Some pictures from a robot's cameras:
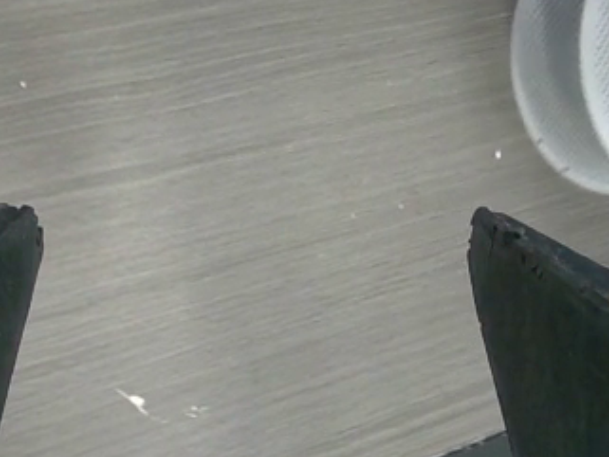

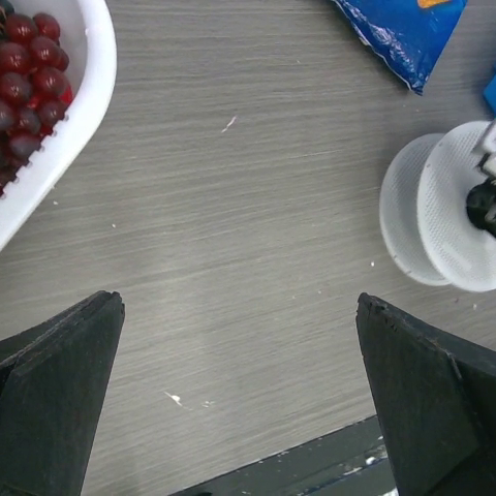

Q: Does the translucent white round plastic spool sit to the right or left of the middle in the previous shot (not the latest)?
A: right
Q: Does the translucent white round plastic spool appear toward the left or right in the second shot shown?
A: right
